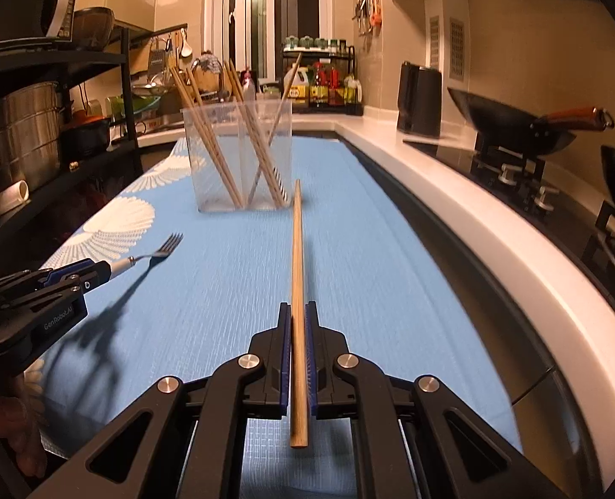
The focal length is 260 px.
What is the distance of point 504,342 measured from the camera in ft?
0.598

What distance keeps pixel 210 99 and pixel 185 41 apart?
1.576 ft

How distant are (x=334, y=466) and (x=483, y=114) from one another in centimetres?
59.1

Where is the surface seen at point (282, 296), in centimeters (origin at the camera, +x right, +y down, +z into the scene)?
(-2.2, 4.0, 22.4)

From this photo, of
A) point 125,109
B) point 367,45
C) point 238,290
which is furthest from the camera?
point 367,45

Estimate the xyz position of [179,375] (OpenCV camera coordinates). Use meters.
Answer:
(-0.087, 0.088, 0.150)

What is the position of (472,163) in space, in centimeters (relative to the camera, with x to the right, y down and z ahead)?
(36.8, -19.0, 47.3)

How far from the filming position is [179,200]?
398 millimetres

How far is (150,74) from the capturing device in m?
1.086

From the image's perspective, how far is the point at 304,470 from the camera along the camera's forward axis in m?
0.106

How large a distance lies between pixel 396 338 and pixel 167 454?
17.8cm

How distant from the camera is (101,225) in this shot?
0.320 m

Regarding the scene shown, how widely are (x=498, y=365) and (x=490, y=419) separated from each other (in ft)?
0.184

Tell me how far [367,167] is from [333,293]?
0.480m

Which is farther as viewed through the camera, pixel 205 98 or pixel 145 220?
pixel 205 98

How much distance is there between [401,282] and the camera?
0.242 metres

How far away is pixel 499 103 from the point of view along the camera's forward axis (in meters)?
0.328

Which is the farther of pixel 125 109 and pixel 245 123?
pixel 125 109

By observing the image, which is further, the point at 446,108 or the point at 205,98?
the point at 205,98

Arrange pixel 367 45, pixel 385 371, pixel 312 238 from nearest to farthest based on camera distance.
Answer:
pixel 385 371
pixel 312 238
pixel 367 45

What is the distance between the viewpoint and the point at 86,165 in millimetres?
556

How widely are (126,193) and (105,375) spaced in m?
0.417

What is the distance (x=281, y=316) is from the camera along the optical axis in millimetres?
110
